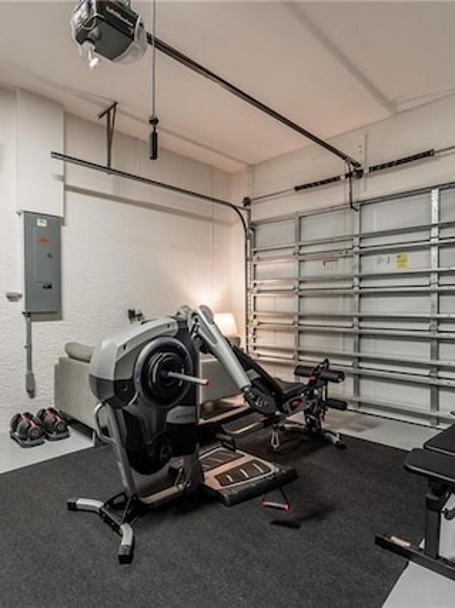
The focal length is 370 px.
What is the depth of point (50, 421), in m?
3.45
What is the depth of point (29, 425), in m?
3.30
